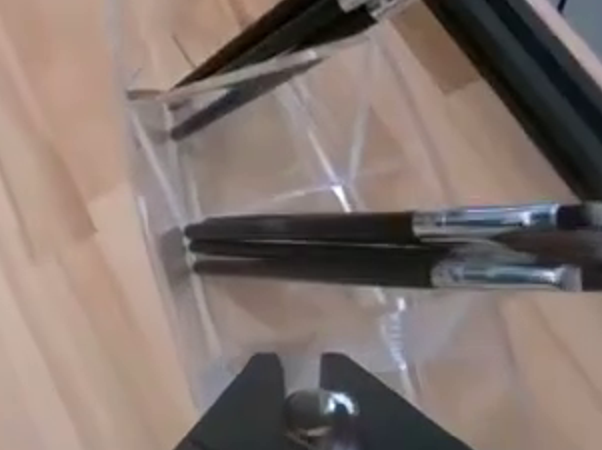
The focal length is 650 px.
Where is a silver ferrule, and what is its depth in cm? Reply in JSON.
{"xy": [481, 221], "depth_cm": 13.5}
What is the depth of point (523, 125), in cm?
23.8
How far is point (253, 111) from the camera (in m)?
0.247
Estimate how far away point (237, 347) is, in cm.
21.9
